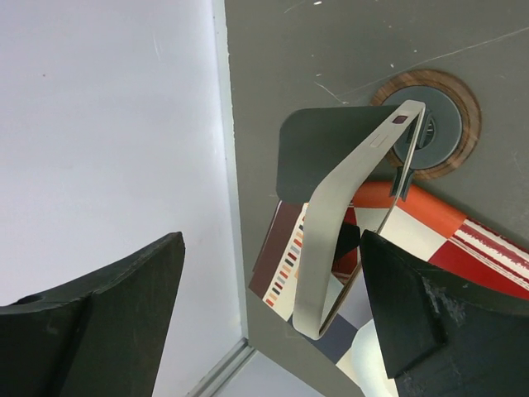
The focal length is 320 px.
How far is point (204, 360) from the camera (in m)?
0.579
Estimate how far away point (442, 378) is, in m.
0.077
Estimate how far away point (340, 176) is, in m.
0.113
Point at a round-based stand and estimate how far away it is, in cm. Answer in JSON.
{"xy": [449, 141], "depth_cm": 25.9}
